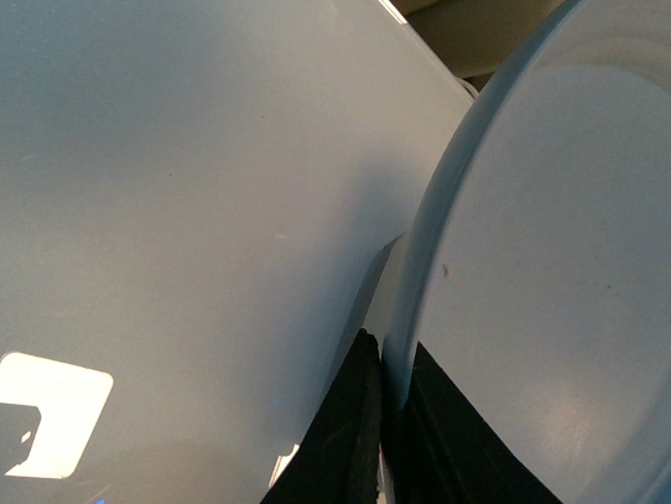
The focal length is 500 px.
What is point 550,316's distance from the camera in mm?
135

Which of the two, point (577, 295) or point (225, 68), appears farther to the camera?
point (225, 68)

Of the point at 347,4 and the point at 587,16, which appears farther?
the point at 347,4

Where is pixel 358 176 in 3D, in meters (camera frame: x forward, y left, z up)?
(0.493, -0.023, 0.076)

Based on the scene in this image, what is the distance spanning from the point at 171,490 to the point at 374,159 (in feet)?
1.136

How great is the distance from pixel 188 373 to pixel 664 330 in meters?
0.312

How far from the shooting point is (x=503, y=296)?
4.89 inches

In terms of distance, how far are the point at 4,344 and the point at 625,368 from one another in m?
0.325

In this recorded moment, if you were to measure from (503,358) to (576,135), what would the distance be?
62mm

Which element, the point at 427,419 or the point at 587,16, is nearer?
the point at 427,419

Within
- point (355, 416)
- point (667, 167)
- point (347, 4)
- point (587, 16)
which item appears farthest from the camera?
point (347, 4)

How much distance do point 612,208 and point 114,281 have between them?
1.008 feet

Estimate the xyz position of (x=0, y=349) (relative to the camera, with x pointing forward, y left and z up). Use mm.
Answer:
(295, 200, -58)

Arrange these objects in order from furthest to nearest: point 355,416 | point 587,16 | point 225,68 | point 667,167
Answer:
point 225,68
point 667,167
point 587,16
point 355,416

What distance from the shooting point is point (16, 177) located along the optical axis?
301mm

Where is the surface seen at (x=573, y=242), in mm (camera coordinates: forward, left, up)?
(136, -66, 3)

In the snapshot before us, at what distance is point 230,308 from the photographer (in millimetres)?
399

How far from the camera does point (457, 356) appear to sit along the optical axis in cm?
11.9

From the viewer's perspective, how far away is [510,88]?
85 mm

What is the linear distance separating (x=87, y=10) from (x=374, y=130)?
0.277 metres

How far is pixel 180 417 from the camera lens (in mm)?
371

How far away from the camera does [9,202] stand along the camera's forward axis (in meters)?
0.298

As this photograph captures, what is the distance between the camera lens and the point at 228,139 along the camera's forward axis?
0.398 m
